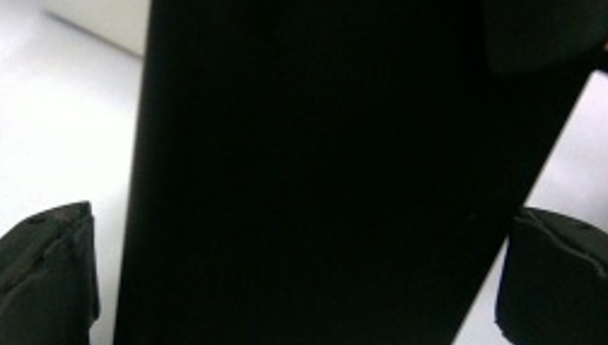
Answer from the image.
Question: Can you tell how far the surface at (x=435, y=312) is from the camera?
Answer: Depth: 10.9 cm.

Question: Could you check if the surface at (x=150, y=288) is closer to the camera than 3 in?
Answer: yes

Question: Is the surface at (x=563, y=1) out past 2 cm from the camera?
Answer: yes

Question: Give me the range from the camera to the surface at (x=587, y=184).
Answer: 34.3 cm from the camera.

